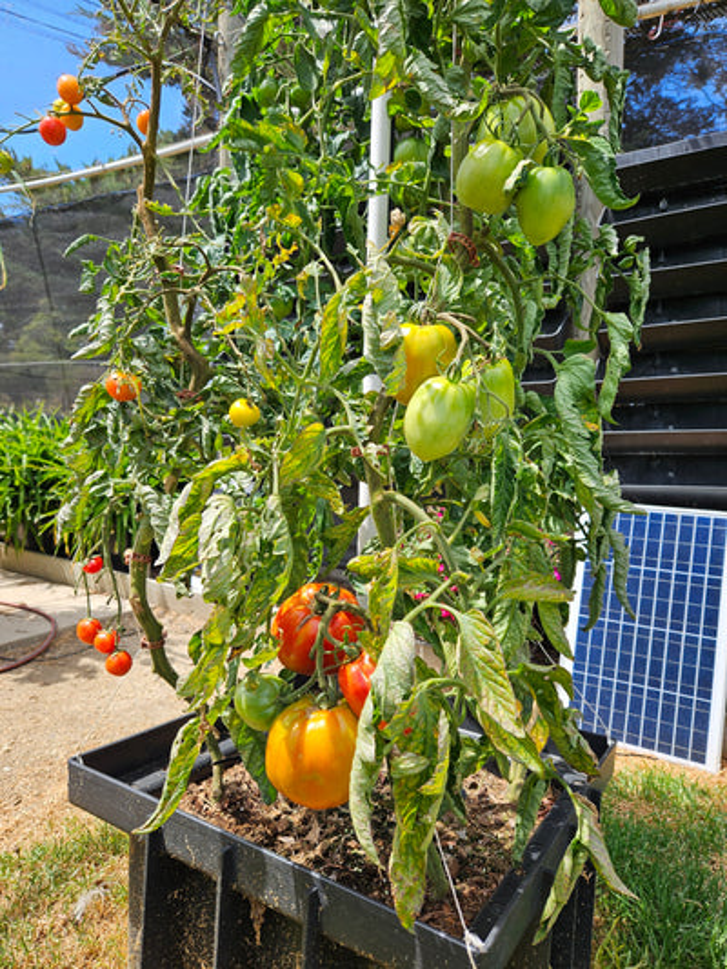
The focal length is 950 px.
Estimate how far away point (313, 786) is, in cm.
90.9
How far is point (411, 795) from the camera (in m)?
0.79
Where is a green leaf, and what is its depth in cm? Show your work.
Position in the image: (369, 737)
Edges: (362, 848), (402, 622)
Size in pixels = sqrt((402 - 362)^2 + (848 - 622)^2) = 230 px
True size: about 18.2 cm
Depth = focal length * true size / size in pixels = 950 * 18.2 / 230 = 75.2 cm
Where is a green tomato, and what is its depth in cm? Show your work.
Position in the image: (438, 417)
Edges: (418, 457), (455, 384)
Size in pixels = sqrt((455 - 418)^2 + (457 - 384)^2) = 82 px
True size: about 6.8 cm
Depth = focal length * true size / size in pixels = 950 * 6.8 / 82 = 78.8 cm
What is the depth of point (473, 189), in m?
0.86
